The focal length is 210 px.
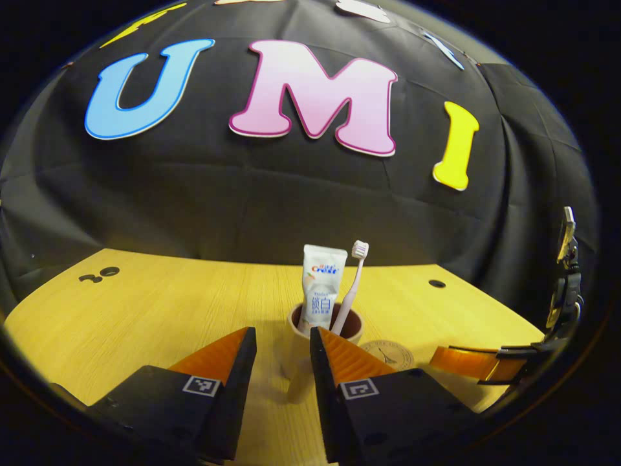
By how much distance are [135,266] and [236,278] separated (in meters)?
0.241

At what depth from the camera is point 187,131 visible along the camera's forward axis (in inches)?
11.95

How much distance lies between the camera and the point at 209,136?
1.054 feet

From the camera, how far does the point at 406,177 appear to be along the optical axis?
0.443 metres

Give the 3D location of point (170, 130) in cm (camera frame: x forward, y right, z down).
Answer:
(29.0, -26.6, -23.4)

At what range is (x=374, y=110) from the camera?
0.364 m

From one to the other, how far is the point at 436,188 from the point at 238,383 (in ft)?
1.932

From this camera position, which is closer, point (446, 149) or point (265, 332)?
point (265, 332)

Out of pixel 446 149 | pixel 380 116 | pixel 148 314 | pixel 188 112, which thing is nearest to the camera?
pixel 148 314

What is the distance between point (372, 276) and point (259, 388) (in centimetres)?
38.5

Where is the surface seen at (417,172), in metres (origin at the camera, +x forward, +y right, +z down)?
(0.442, 0.266, -0.168)

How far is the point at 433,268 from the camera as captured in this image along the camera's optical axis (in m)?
0.572

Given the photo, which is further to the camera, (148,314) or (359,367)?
(148,314)

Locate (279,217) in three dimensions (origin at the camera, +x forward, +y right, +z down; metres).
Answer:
(0.430, -0.066, -0.038)

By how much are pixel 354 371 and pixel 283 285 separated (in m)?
0.324

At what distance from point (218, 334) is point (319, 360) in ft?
0.635

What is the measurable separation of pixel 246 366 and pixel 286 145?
39.1 cm

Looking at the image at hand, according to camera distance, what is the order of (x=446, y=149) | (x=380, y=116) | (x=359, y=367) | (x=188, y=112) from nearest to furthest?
(x=359, y=367), (x=188, y=112), (x=380, y=116), (x=446, y=149)

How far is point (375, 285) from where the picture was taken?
1.413ft

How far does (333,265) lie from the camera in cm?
16.1

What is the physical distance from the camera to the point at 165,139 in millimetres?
295

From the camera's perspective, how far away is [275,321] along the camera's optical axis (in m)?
0.280

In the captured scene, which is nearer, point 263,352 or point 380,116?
point 263,352
